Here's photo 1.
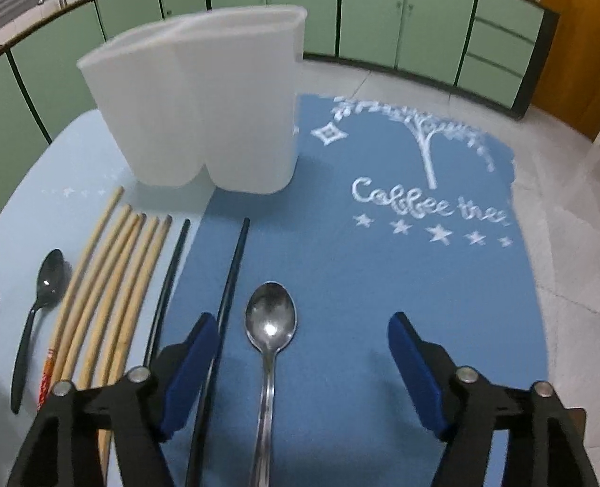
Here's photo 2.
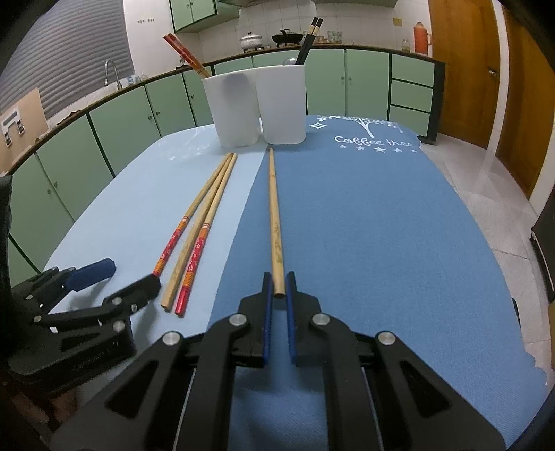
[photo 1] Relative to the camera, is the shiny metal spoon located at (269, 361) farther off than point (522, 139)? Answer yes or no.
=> No
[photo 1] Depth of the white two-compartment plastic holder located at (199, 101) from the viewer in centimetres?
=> 15.1 cm
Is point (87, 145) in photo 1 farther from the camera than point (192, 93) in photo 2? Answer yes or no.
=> No
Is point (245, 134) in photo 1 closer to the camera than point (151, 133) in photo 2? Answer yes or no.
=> Yes
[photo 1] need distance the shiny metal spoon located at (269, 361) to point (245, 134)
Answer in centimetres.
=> 13.1 cm
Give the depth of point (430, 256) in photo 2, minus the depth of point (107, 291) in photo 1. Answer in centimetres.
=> -2.4 cm
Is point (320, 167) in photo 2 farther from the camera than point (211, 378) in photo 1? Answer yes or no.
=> Yes
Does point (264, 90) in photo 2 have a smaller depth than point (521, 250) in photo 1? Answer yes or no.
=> No
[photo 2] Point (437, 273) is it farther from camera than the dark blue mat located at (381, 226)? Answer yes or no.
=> No
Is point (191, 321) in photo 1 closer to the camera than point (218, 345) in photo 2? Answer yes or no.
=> No
